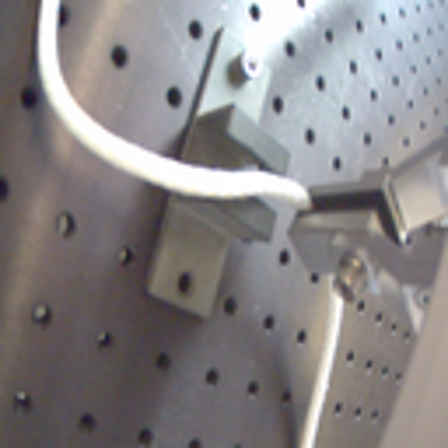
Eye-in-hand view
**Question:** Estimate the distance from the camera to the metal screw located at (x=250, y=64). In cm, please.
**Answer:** Roughly 15.3 cm from the viewpoint.

